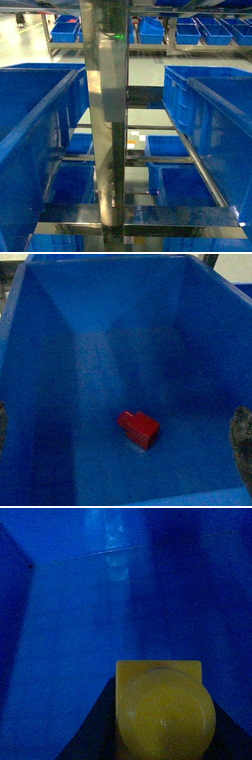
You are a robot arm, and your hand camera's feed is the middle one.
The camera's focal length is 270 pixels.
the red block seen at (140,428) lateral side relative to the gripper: right
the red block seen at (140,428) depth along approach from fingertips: 0.195 m
